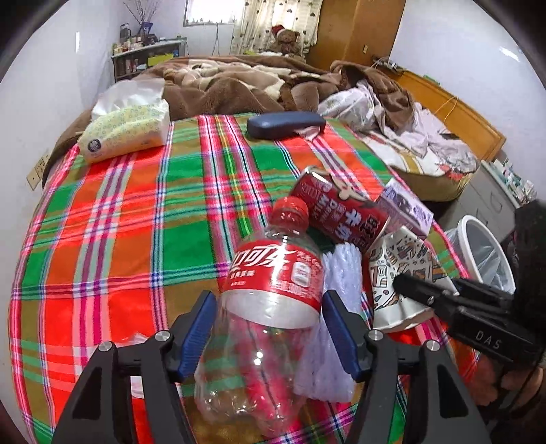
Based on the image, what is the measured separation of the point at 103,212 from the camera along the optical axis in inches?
6.58

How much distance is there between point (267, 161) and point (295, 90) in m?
0.408

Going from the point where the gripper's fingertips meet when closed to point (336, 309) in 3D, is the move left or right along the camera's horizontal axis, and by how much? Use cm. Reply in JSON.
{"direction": "right", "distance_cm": 3.0}

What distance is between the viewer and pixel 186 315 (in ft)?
0.287

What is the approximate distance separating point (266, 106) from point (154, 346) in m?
0.517

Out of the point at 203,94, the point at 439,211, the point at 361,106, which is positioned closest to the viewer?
the point at 203,94

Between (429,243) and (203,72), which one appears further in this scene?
(203,72)

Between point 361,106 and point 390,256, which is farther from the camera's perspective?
point 361,106

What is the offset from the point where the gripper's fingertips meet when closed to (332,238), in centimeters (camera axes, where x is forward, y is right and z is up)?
(4.2, 5.2, 3.6)

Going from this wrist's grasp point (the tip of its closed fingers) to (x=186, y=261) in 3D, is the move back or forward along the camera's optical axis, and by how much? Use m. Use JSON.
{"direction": "forward", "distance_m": 0.025}

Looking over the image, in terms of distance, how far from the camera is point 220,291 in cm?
14.7

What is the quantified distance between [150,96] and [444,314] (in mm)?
410

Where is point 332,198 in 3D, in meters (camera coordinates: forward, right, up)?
(0.161, 0.049, 0.033)

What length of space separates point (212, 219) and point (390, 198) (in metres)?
0.177

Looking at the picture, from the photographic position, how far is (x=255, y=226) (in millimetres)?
187

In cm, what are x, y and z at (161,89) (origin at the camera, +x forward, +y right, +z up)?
(22.3, -16.4, 22.5)

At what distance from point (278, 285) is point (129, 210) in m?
0.175

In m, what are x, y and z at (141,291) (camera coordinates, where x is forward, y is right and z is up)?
(0.134, -0.098, -0.038)

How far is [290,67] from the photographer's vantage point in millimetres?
999

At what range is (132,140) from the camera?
0.701ft

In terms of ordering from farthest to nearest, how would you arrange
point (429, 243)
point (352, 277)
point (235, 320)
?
point (429, 243) → point (352, 277) → point (235, 320)

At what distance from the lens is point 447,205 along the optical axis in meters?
0.889

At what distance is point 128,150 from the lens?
0.222 metres

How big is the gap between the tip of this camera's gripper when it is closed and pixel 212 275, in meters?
0.050

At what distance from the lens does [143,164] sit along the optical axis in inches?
8.57

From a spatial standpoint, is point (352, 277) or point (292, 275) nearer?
point (292, 275)

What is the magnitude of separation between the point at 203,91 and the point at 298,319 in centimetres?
53.1
